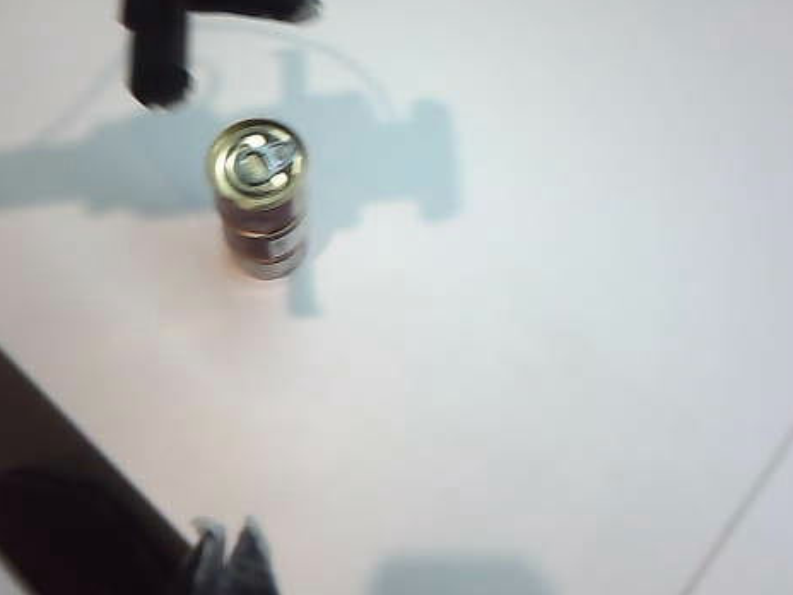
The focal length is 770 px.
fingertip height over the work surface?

around 0.374 metres

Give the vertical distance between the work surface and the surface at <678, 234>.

around 0.000 metres

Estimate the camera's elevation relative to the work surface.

around 0.476 metres

